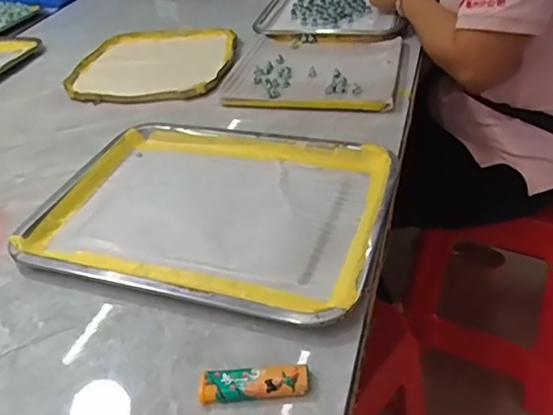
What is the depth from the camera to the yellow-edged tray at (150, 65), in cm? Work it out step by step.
Edge pixels: (72, 72), (233, 61)
True size across the view ≈ 26.7 cm
Size in pixels = √((233 − 72)² + (72 − 61)²) = 161 px
Focal length ≈ 520 px
Distance = focal length × true size ÷ size in pixels = 520 × 26.7 ÷ 161 = 86.2 cm
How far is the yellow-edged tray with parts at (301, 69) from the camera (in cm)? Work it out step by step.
Edge pixels: (226, 78), (398, 78)
True size across the view ≈ 25.8 cm
Size in pixels = 398 − 226 = 172 px
Distance = focal length × true size ÷ size in pixels = 520 × 25.8 ÷ 172 = 78.0 cm
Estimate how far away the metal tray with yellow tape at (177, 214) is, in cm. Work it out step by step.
Edge pixels: (19, 226), (361, 295)
True size across the view ≈ 36.3 cm
Size in pixels = √((361 − 19)² + (295 − 226)²) = 349 px
Distance = focal length × true size ÷ size in pixels = 520 × 36.3 ÷ 349 = 54.1 cm
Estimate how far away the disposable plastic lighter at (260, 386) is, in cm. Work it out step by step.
Edge pixels: (198, 388), (309, 379)
True size across the view ≈ 8.0 cm
Size in pixels = √((309 − 198)² + (388 − 379)²) = 111 px
Distance = focal length × true size ÷ size in pixels = 520 × 8.0 ÷ 111 = 37.5 cm
